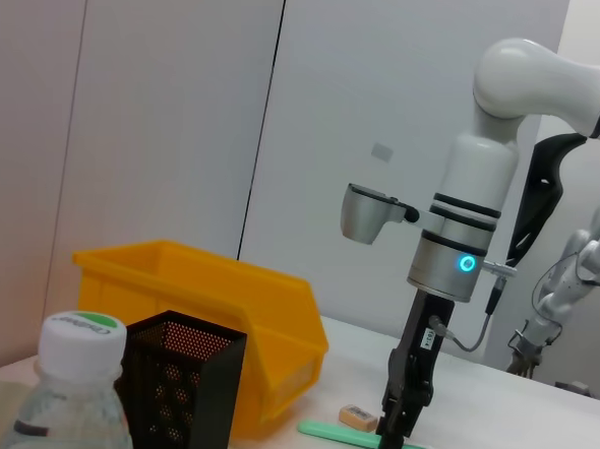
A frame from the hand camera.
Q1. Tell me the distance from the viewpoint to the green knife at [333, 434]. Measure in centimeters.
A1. 56.7

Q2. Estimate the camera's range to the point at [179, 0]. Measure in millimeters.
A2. 712

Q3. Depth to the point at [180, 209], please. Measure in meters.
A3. 0.814

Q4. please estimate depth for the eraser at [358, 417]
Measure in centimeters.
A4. 59.4

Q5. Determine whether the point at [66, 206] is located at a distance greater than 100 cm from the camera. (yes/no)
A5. No.

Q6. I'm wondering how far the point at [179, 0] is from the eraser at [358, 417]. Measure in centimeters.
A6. 49.5

